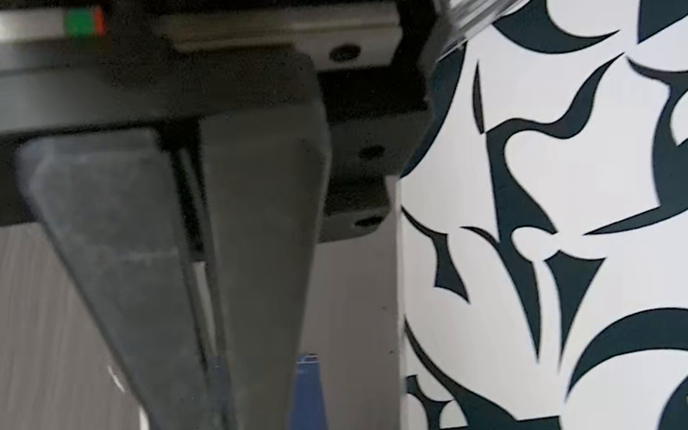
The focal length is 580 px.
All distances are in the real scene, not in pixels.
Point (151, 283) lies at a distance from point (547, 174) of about 619 millimeters.
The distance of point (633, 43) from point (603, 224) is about 177 millimeters.
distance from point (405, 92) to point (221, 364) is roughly 63 millimeters
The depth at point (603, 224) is 580 millimeters.
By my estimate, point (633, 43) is 618 millimeters from the camera.
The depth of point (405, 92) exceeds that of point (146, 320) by 37 millimeters.
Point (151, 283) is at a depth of 84 millimeters.
